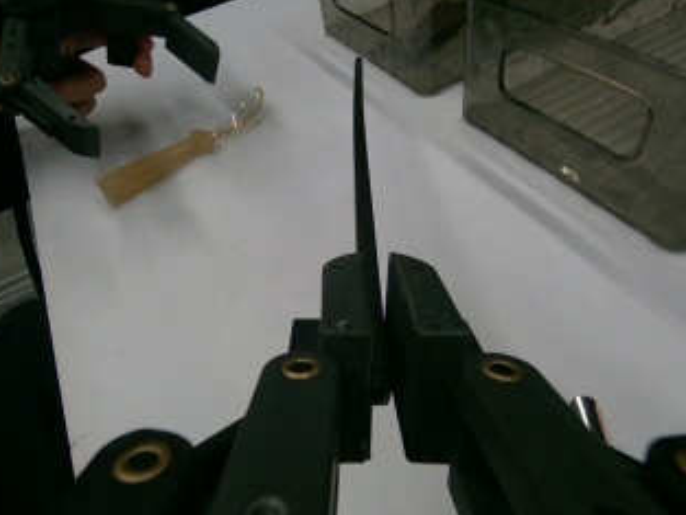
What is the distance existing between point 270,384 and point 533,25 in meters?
0.22

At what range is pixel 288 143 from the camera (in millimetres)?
316

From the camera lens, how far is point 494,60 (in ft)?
0.83

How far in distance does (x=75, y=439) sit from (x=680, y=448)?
0.21 meters

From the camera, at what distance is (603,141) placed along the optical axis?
26.5cm

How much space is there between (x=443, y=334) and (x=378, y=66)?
0.33m

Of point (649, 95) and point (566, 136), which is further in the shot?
point (566, 136)

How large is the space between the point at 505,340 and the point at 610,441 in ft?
0.17

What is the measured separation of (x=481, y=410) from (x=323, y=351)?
0.02m

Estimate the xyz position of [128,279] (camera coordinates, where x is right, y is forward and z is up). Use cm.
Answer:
(-11.7, 25.5, -1.2)

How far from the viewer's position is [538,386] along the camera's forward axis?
0.07m

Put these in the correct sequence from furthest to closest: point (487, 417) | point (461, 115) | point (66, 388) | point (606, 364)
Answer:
point (461, 115), point (66, 388), point (606, 364), point (487, 417)

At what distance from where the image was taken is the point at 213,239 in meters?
0.27

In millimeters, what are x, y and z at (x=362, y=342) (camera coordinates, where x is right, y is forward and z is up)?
(3, 73, -13)

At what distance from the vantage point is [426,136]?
0.30 metres

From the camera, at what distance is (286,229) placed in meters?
0.26

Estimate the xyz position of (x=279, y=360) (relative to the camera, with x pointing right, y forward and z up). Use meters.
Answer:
(-0.009, 0.071, -0.015)

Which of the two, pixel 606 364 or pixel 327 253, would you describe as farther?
pixel 327 253

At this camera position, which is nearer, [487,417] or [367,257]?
[487,417]

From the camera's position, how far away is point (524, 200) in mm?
249

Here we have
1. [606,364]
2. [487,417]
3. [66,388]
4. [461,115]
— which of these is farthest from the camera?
[461,115]

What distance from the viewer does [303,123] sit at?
328mm

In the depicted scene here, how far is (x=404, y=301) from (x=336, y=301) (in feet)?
0.04
